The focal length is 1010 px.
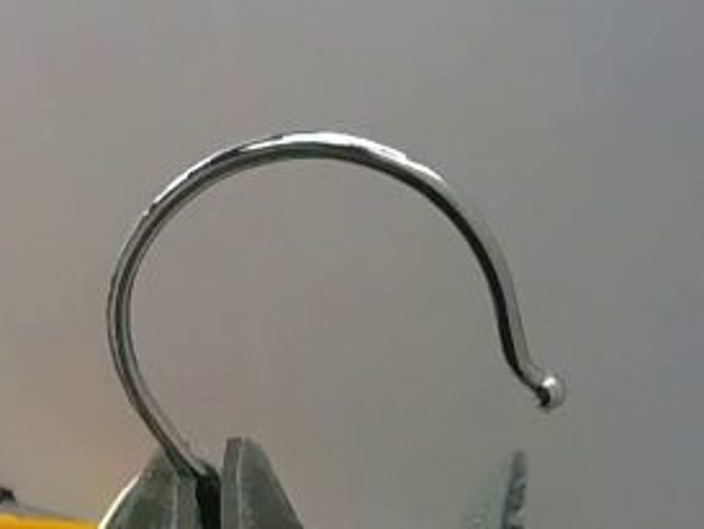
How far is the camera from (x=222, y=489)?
0.387 ft

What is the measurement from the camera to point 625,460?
78.4 centimetres

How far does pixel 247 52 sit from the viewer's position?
0.760m

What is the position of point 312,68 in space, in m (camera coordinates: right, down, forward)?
(-0.031, -0.142, 0.747)

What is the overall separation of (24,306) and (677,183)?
60.2cm

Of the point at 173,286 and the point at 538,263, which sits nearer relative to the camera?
the point at 538,263

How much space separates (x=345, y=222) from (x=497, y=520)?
0.453 m

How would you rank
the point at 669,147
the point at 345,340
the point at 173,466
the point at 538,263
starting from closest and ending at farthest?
the point at 173,466
the point at 669,147
the point at 538,263
the point at 345,340

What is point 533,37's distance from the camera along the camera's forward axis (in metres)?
0.684

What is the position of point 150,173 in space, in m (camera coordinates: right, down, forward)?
(-0.169, -0.076, 0.839)

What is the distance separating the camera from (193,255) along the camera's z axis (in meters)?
0.856

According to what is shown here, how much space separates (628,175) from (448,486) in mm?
308

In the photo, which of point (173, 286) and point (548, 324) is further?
point (173, 286)

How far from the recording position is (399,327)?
2.658 ft

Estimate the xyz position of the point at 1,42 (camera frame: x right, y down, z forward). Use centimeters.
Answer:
(-29.7, -18.9, 83.9)

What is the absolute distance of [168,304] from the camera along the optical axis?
2.915 ft

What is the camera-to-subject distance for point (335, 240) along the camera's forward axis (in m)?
0.799

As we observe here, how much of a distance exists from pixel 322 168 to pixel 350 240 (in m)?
0.061

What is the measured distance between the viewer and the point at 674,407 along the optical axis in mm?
753

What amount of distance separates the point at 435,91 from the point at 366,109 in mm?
54

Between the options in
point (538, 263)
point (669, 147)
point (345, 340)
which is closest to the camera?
point (669, 147)

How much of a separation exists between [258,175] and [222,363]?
18.7 cm
